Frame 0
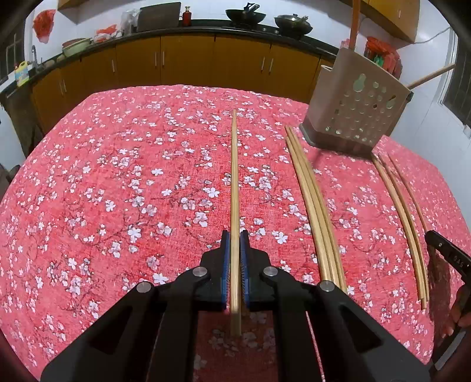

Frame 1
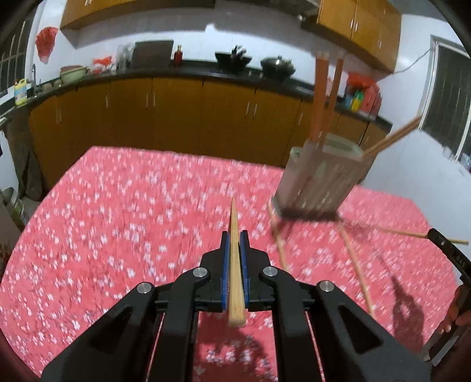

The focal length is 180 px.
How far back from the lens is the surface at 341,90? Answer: 1.617 m
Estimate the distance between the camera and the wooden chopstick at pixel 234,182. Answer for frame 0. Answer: 0.155 m
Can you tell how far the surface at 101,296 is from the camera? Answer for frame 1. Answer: 0.141 m
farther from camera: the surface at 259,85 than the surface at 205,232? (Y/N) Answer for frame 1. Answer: Y
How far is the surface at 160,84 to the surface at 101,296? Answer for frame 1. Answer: 1.326 m
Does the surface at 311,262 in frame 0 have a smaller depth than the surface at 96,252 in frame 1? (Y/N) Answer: Y
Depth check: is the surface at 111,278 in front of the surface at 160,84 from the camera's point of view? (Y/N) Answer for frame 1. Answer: Y
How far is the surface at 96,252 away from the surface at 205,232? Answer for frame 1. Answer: 0.164 m
